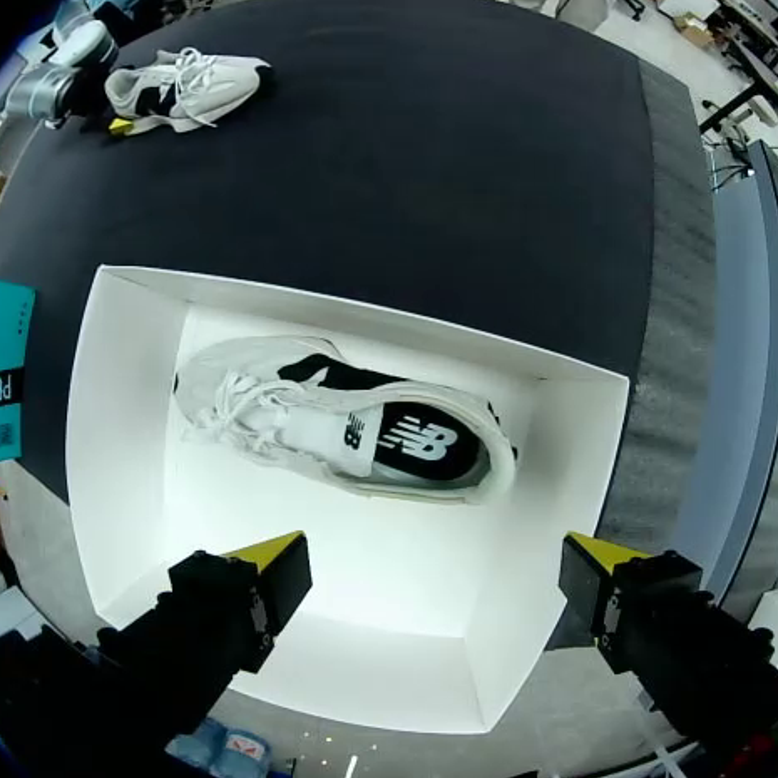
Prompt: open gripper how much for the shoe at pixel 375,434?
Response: 8.3 centimeters

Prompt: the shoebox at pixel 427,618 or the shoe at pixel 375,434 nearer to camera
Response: The shoe

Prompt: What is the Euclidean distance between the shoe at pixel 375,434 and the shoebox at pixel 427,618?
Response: 23.8 centimeters

